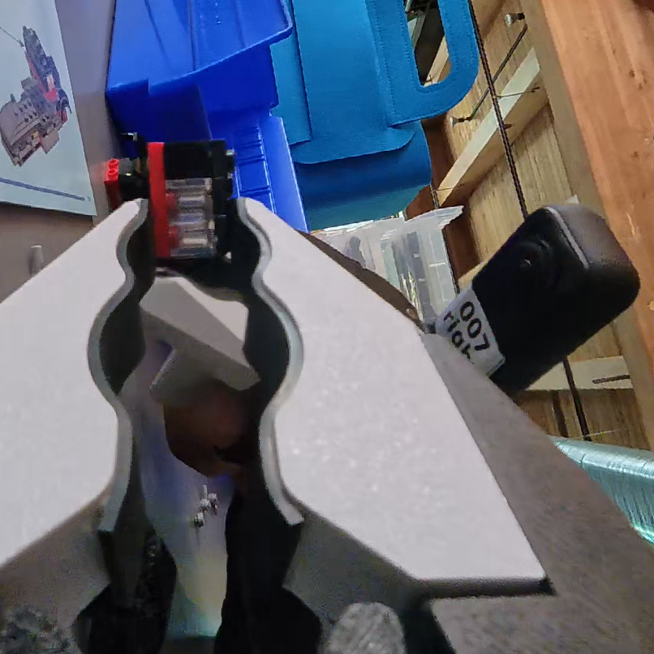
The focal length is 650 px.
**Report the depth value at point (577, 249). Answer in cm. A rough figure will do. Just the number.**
24

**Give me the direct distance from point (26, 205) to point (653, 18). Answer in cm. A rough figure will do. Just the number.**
483

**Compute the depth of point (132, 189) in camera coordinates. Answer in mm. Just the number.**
291

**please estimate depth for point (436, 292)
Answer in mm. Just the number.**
2014

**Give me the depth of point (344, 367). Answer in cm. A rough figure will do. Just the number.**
9

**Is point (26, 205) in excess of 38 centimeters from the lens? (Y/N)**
N

